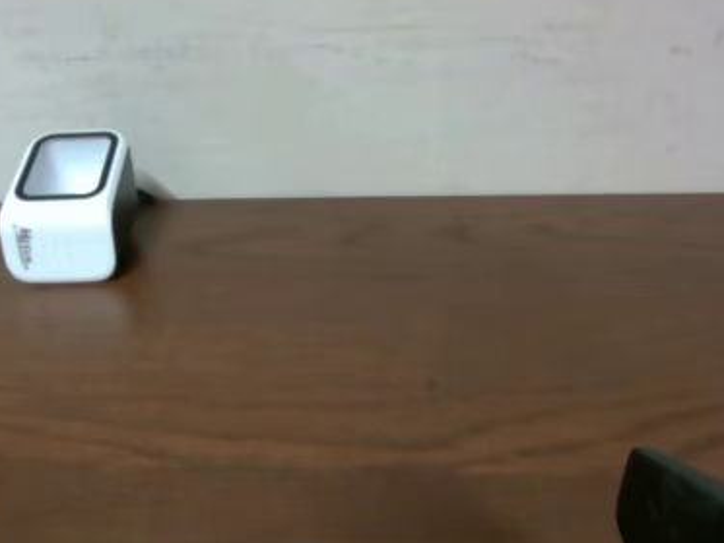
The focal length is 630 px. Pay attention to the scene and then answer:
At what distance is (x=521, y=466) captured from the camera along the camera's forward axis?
1.055ft

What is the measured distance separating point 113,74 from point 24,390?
0.32 m

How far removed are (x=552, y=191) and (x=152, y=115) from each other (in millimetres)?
384

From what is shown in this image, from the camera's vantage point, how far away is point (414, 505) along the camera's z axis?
29.8cm

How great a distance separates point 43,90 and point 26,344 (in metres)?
0.28

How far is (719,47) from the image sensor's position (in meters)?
0.56

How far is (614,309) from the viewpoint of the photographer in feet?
1.47

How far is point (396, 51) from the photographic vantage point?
21.85 inches

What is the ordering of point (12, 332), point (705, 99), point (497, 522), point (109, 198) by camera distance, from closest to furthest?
point (497, 522)
point (12, 332)
point (109, 198)
point (705, 99)

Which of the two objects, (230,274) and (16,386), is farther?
(230,274)

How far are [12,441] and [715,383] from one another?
39.7cm

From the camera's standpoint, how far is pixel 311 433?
337mm

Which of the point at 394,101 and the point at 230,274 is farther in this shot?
the point at 394,101

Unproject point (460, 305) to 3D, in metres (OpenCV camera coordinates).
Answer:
(0.067, 0.024, 0.451)

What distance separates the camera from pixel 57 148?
1.629 feet

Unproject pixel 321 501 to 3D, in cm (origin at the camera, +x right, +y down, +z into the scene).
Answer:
(-2.0, 11.0, 29.8)

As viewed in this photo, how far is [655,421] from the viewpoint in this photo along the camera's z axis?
13.89 inches

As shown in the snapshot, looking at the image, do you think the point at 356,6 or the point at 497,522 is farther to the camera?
the point at 356,6

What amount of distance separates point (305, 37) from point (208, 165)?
150 millimetres

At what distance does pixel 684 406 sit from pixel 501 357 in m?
0.10

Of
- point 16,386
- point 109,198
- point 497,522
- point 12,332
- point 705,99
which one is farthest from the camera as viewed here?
point 705,99

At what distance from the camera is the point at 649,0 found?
54.3cm

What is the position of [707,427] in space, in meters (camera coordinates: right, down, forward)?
(0.180, 0.082, 0.350)
